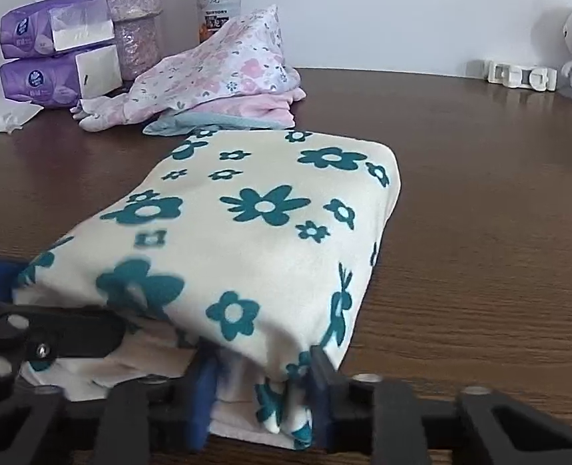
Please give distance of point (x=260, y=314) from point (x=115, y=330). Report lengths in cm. 6.1 centimeters.
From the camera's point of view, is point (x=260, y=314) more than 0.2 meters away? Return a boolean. False
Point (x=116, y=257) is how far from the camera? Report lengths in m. 0.158 meters.
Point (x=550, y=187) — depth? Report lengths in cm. 34.4 centimeters.
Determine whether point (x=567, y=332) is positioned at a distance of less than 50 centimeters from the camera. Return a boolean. True
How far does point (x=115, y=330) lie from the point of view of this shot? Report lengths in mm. 162 millimeters.
